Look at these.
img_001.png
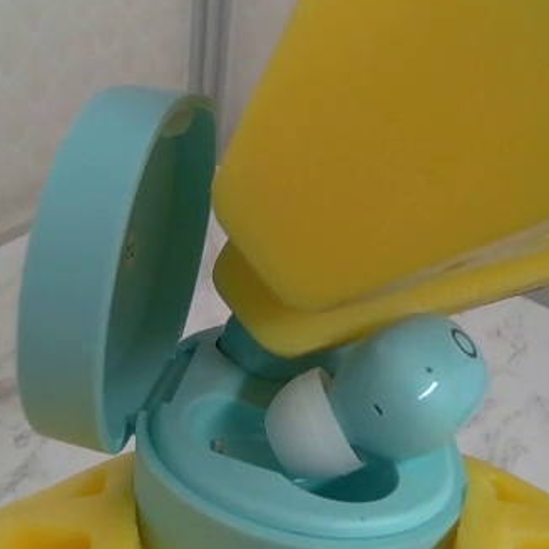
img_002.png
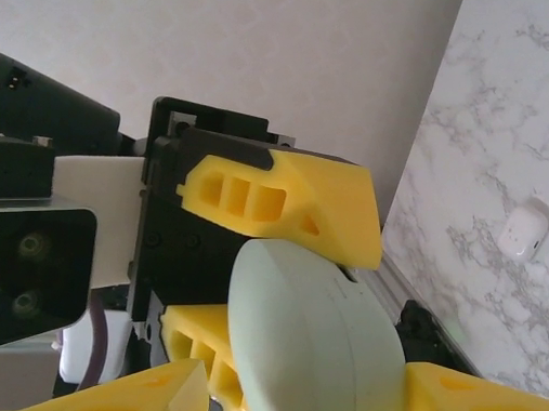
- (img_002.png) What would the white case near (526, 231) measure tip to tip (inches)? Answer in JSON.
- {"result_in": 2.4}
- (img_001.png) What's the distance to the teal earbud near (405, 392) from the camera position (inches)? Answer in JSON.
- {"result_in": 2.7}
